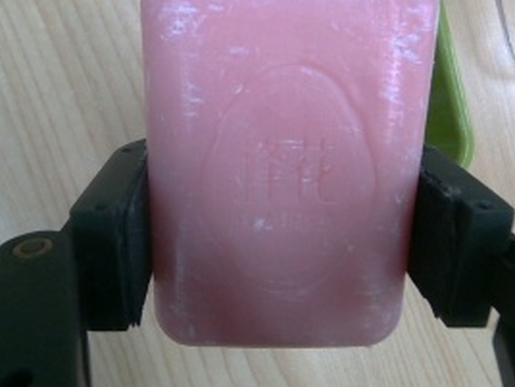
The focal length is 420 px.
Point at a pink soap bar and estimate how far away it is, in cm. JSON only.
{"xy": [287, 41], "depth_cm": 6.4}
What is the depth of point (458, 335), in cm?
20.3
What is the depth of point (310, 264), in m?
0.073
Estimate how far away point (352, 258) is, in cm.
7.3
